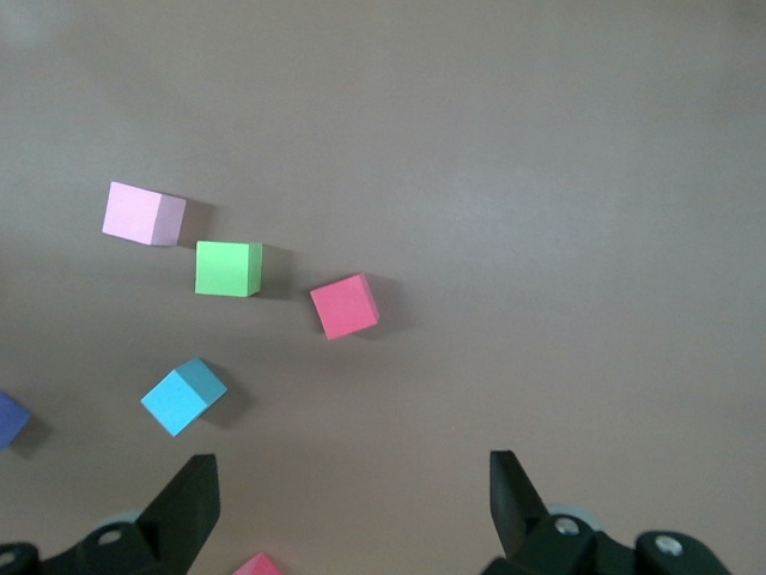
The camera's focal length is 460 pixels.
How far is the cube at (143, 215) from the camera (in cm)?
52.3
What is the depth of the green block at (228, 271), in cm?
52.3
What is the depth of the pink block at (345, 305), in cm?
51.8
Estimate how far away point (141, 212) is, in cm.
51.9
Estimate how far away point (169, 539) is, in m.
0.12
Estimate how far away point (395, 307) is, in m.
0.57
